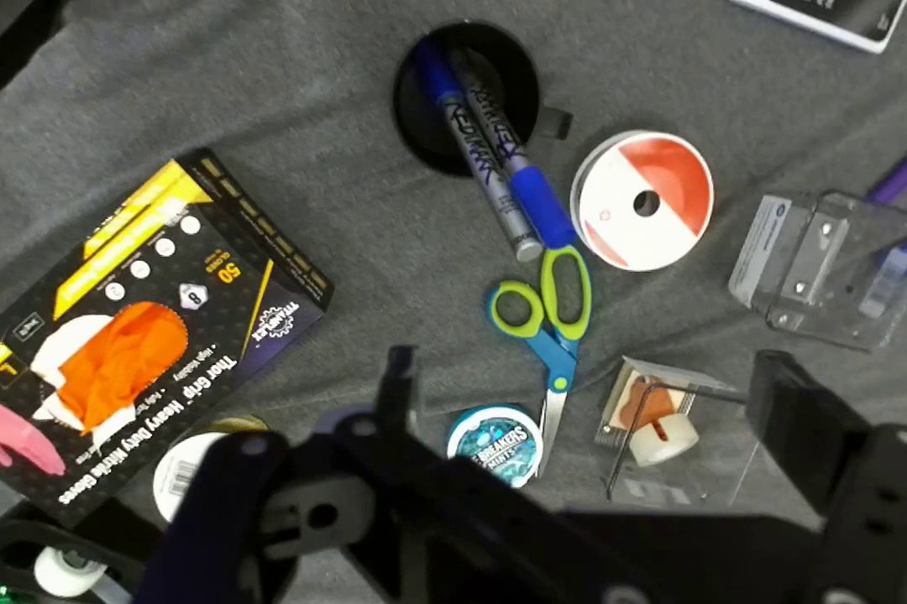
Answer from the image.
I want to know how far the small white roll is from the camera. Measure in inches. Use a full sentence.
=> The distance between the camera and the small white roll comes out to 19.3 inches.
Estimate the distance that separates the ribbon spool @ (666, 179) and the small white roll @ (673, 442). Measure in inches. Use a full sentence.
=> A straight line from the ribbon spool to the small white roll would be 8.1 inches long.
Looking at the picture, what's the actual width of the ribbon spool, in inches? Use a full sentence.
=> A grasp on the ribbon spool requires a jaw opening of about 4.3 inches.
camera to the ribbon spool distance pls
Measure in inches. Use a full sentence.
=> The picture puts the ribbon spool at a depth of 17.8 inches.
